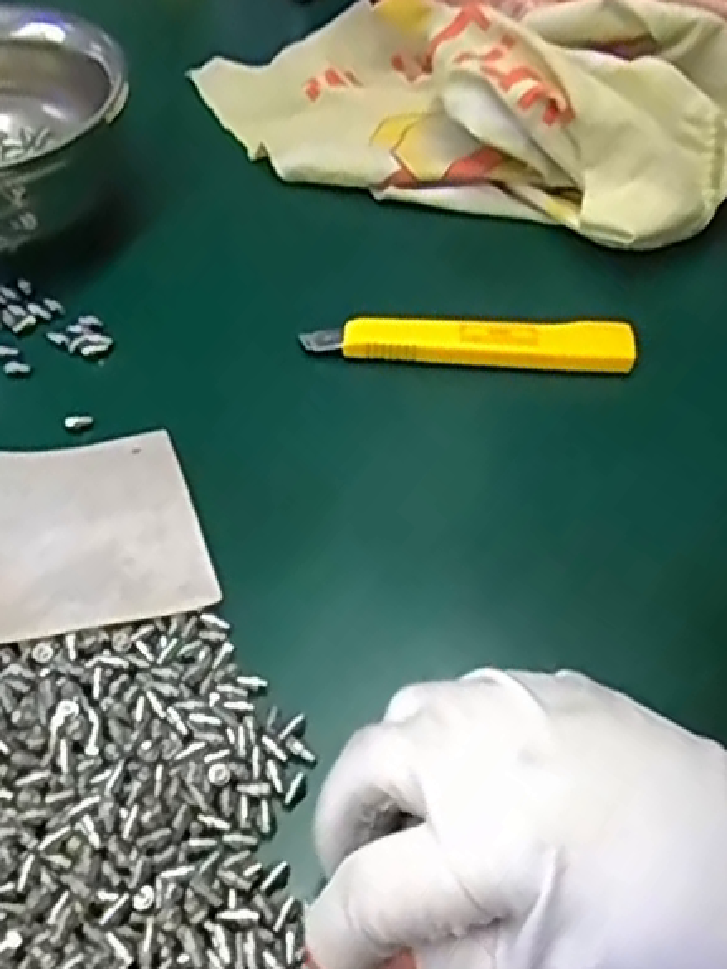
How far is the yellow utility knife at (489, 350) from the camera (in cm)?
38.8
